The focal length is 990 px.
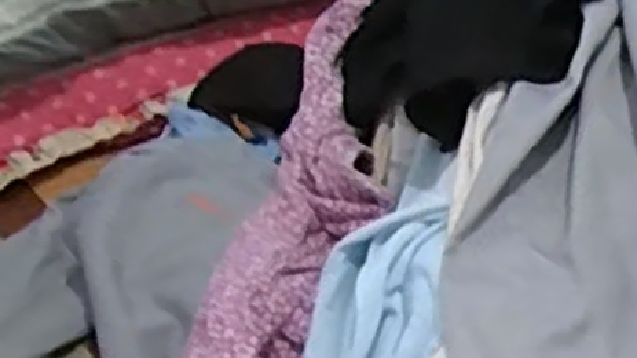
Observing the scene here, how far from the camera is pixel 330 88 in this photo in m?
0.820

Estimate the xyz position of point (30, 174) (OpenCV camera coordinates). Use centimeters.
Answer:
(-27.8, -0.4, 98.6)

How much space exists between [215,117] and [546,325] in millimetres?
553

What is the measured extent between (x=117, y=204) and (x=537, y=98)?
0.322 metres

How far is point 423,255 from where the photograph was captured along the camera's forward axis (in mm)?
627

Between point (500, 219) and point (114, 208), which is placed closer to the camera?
point (500, 219)

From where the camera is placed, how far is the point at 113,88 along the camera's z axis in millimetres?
1053

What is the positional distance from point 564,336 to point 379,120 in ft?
0.973

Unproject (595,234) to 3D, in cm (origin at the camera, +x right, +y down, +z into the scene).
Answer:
(16.6, 3.3, 58.5)

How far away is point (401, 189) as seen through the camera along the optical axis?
2.445 ft

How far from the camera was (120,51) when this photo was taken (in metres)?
1.037

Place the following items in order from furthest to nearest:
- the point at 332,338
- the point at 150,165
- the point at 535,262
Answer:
the point at 150,165 > the point at 332,338 > the point at 535,262

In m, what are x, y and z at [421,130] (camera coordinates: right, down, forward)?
(0.078, -0.037, 0.744)

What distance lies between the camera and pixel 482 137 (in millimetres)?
659

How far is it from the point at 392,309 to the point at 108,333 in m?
0.231

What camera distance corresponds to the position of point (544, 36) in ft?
2.160

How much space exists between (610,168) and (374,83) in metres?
0.242

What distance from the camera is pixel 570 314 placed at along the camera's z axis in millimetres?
551

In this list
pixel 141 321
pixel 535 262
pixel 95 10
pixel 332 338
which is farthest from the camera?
pixel 95 10

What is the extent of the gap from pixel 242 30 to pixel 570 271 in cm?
64.4

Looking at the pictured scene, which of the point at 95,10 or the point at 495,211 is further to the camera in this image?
the point at 95,10

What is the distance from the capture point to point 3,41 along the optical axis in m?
0.957

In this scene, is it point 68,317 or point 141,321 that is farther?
point 68,317
